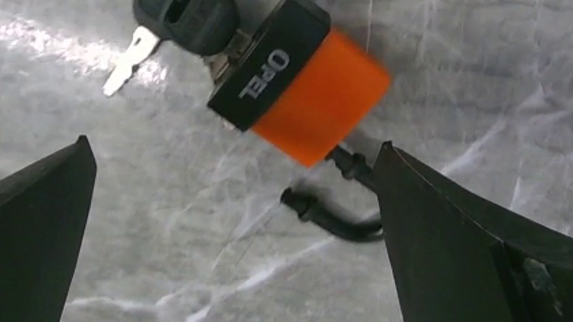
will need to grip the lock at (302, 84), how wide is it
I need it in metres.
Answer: Around 0.042 m, I'd say.
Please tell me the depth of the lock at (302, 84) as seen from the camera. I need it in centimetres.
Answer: Approximately 16.3 cm.
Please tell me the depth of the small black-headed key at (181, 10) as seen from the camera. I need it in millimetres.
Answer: Maybe 171 mm.
